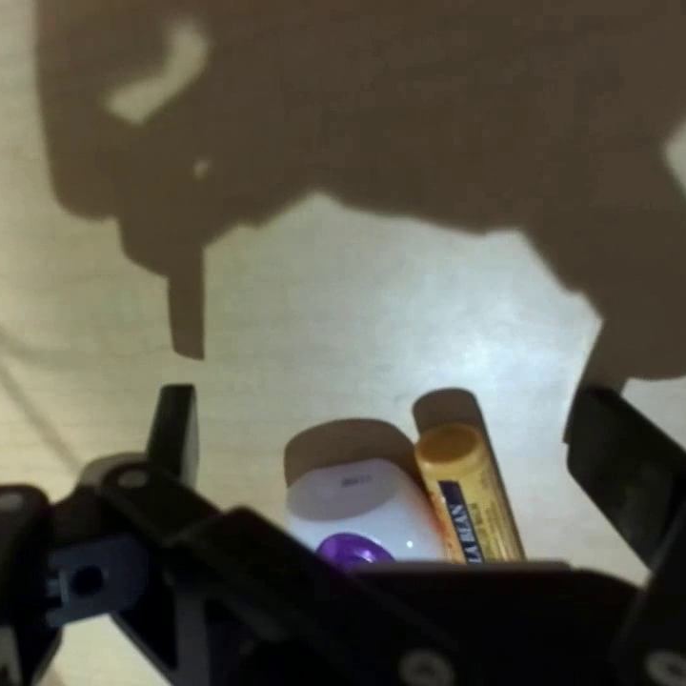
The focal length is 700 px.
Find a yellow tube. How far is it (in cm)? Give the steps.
Pixel: (454, 460)
Edges: (434, 508), (501, 485)
Apparent size = √((501 − 434)² + (508 − 485)²) = 71 px
True size ≈ 1.6 cm
Depth = focal length × true size ÷ apparent size = 700 × 1.6 ÷ 71 = 15.8 cm
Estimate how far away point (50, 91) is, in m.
0.147
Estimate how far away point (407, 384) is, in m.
0.165
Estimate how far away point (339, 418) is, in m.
0.174
